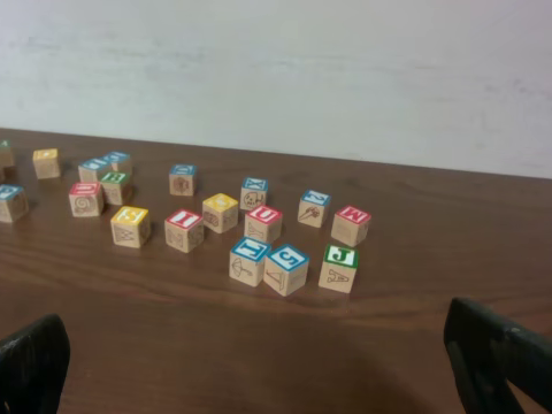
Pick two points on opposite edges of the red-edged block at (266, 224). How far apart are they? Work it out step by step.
Physical span ≈ 4.2 cm
Edges: (245, 217), (281, 229)
Apparent span = √((281 − 245)² + (229 − 217)²) = 38 px
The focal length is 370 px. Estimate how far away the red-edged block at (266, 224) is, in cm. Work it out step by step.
Distance = focal length × physical span ÷ apparent span = 370 × 4.2 ÷ 38 = 40.9 cm
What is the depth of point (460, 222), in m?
0.467
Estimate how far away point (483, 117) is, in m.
0.556
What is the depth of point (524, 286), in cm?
36.9
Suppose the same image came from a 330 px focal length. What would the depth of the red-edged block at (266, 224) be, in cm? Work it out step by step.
Distance = focal length × physical span ÷ apparent span = 330 × 4.2 ÷ 38 = 36.5 cm
